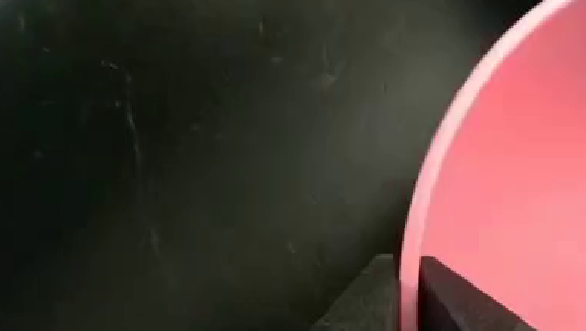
What's the distance to the surface at (582, 230) from the camera position? Roughly is fine.
The distance from the camera to the surface at (582, 230) is 5 inches.
please estimate depth for the surface at (68, 49)
Roughly is fine.
The distance from the camera to the surface at (68, 49) is 7 inches.
How far back from the lens is the surface at (118, 245)? Roughly is fine.
Along the camera's viewing axis, the surface at (118, 245) is 7 inches out.
Please report the distance between the lens and the surface at (400, 63). Roughly is fine.
From the lens, the surface at (400, 63) is about 7 inches away.
From where this photo was taken, how far away is the surface at (260, 32)? Roughly is fine.
The picture puts the surface at (260, 32) at a depth of 7 inches.
What's the z-distance of the surface at (294, 23) from the camera? Roughly is fine.
From the viewpoint of this photo, the surface at (294, 23) is 7 inches away.
